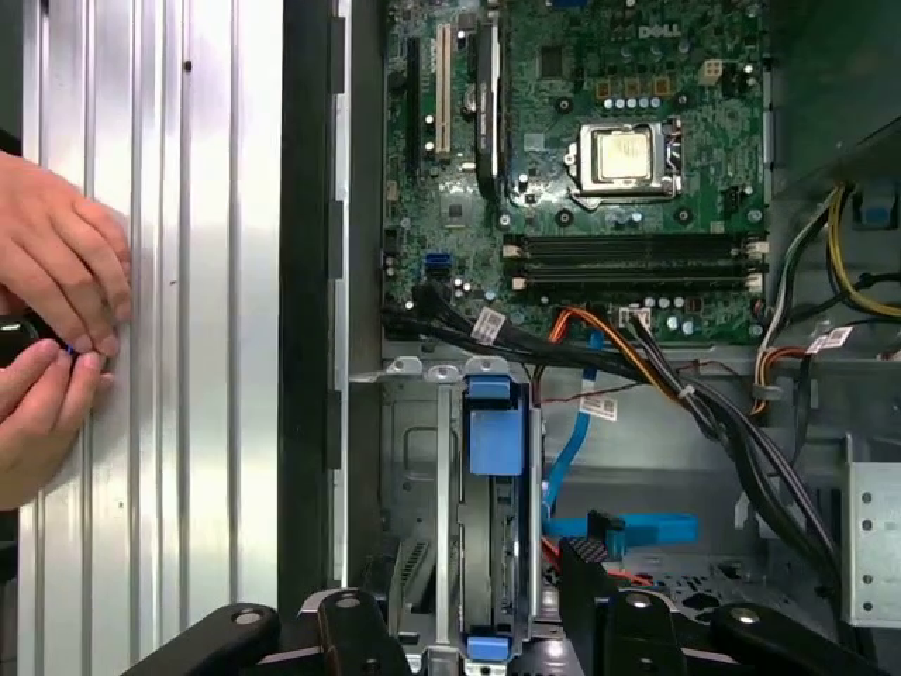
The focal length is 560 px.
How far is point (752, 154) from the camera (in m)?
0.35
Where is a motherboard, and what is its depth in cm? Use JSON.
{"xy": [573, 141], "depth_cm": 36.5}
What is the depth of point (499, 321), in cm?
29.4
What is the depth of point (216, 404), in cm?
41.1
